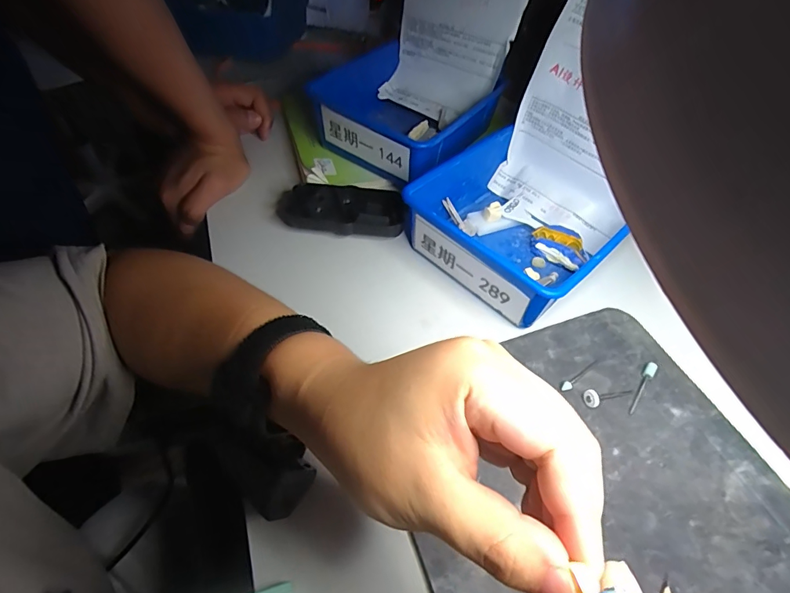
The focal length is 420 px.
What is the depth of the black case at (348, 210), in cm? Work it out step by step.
Edge pixels: (276, 206), (405, 213)
Physical size ≈ 12.1 cm
Size in pixels = √((405 − 276)² + (213 − 206)²) = 129 px
Depth = focal length × physical size / size in pixels = 420 × 12.1 / 129 = 39.4 cm
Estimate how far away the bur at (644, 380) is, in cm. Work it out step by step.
Edge pixels: (654, 362), (629, 414)
Physical size ≈ 4.3 cm
Size in pixels = √((654 − 629)² + (414 − 362)²) = 58 px
Depth = focal length × physical size / size in pixels = 420 × 4.3 / 58 = 31.1 cm
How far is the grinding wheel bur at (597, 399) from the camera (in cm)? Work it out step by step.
Edge pixels: (582, 394), (632, 394)
Physical size ≈ 3.7 cm
Size in pixels = 632 − 582 = 50 px
Depth = focal length × physical size / size in pixels = 420 × 3.7 / 50 = 31.1 cm
